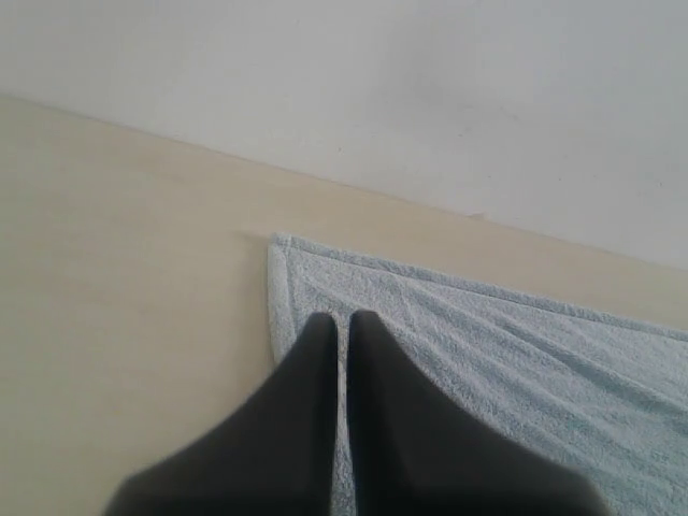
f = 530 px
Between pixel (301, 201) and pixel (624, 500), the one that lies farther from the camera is pixel (301, 201).
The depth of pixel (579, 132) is 67.3 centimeters.
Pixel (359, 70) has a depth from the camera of 61.0 centimeters.
